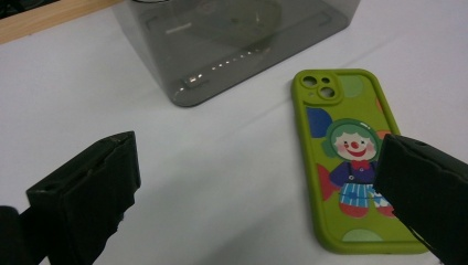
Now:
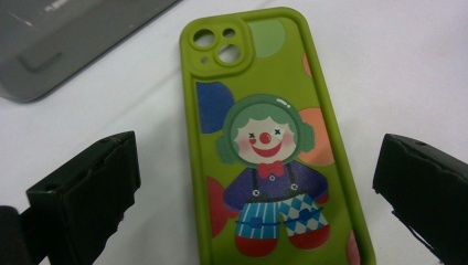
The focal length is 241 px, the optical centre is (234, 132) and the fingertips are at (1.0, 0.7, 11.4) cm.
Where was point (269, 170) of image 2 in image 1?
[359, 164]
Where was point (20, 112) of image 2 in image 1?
[179, 112]
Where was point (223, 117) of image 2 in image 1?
[325, 129]
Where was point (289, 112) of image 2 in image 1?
[370, 131]
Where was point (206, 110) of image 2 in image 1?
[314, 124]
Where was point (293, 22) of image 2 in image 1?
[367, 79]
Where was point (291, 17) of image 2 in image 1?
[367, 75]
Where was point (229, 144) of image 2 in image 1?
[330, 145]
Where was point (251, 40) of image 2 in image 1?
[340, 86]
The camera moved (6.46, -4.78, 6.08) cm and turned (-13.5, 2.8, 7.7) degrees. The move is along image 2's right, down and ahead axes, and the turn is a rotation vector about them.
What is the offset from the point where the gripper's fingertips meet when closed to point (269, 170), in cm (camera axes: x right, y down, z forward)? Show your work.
Match in image 1: (359, 164)
Lens distortion: small
Corrected for the turn = (359, 164) rotated by (13.5, -2.8, -7.7) degrees = (344, 91)
Parallax in y = 91 - 170 = -79 px
Pixels from centre = 91 - 132 = -41 px
Depth = (focal length * move down - pixels from centre * move ahead) / parallax = (241 * (-4.78) - (-41) * 6.08) / (-79) = (-1151.98 - (-249.28)) / (-79) = -902.7 / (-79) = 11.4 cm
Right of the camera = (x - centre x) * depth / focal length = (269 - 234) * 11.4 / 241 = 1.7 cm
Down from the camera = (y - centre y) * depth / focal length = (170 - 132) * 11.4 / 241 = 1.8 cm
From the fingertips = (right, down, depth) - fingertips = (1.7, 1.8, 11.4) - (1.0, 0.7, 11.4) = (0.7, 1.1, 0.0) cm
Would the fingertips close on that exact spot? maybe
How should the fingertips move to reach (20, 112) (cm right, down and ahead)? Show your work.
Match in image 1: (179, 112)
Lens distortion: small
Corrected for the turn = (179, 112) rotated by (13.5, -2.8, -7.7) degrees = (157, 61)
Parallax in x = 157 - 20 = 137 px
Pixels from centre = 157 - 234 = -77 px
Depth = (focal length * move right - pixels from centre * move ahead) / parallax = (241 * 6.46 - (-77) * 6.08) / 137 = (1556.86 - (-468.16)) / 137 = 2025.02 / 137 = 14.8 cm
Right of the camera ≈ -13.3 cm
Down from the camera ≈ -1.3 cm
From the fingertips = (right, down, depth) - fingertips = (-13.3, -1.3, 14.8) - (1.0, 0.7, 11.4) = (-14.3, -2.0, 3.4) cm
Would the fingertips close on that exact spot? no
